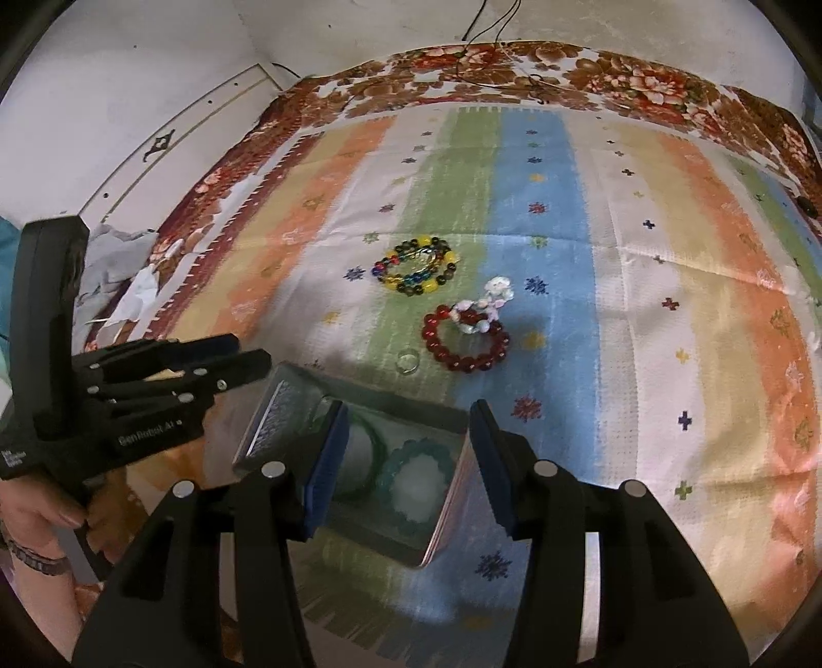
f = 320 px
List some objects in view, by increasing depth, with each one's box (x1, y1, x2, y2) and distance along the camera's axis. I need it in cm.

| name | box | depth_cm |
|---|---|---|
| green bangle | [376, 438, 456, 535] | 22.0 |
| green bangle | [312, 407, 387, 501] | 22.7 |
| gray rectangular box | [233, 363, 474, 567] | 22.7 |
| red bead bracelet | [421, 305, 510, 374] | 24.8 |
| silver ring | [396, 348, 420, 375] | 26.9 |
| white beaded bracelet | [449, 276, 514, 335] | 27.8 |
| multicolored bead bracelet | [371, 235, 459, 296] | 31.4 |

